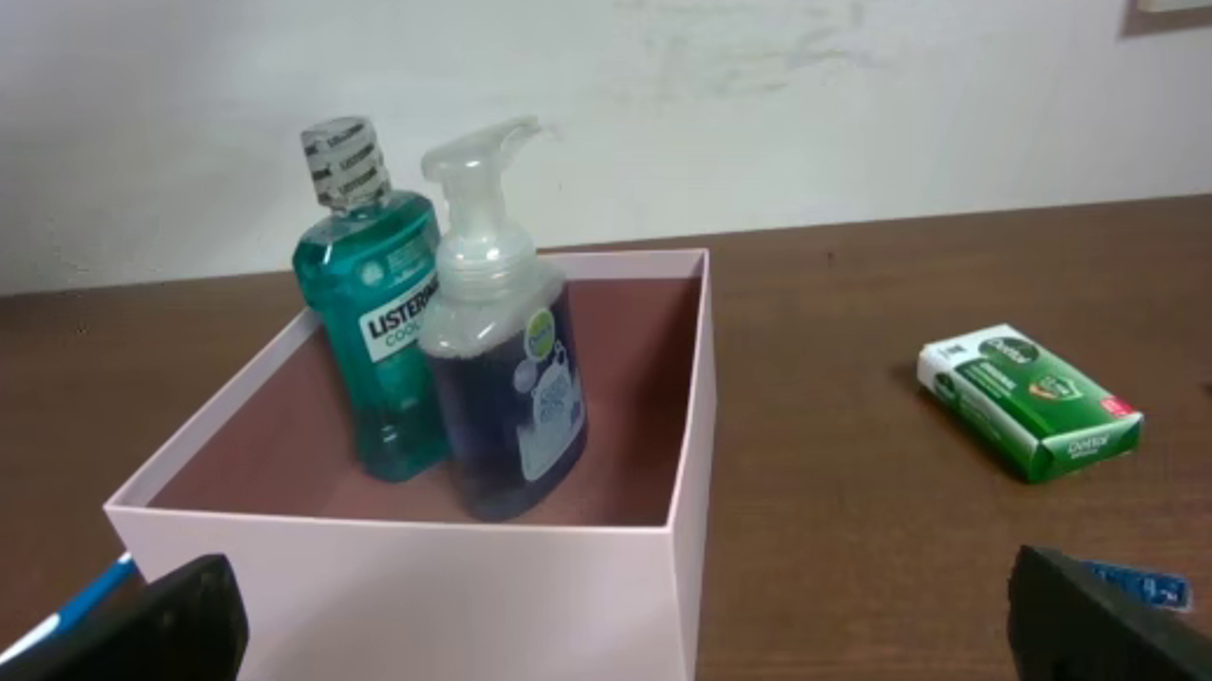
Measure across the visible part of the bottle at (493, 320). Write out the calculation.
Real size ~ 17.2 cm
Endpoints: (463, 137), (525, 509)
Size in the image = sqrt((525 - 463)**2 + (509 - 137)**2) = 377 px
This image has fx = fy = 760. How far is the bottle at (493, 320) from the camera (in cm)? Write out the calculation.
Depth = focal length * real size / size in the image = 760 * 17.2 / 377 = 34.7 cm
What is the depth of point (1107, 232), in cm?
55.0
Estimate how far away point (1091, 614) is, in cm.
7.4
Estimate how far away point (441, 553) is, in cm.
22.8
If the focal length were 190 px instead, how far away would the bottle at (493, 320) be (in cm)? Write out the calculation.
Depth = focal length * real size / size in the image = 190 * 17.2 / 377 = 8.7 cm
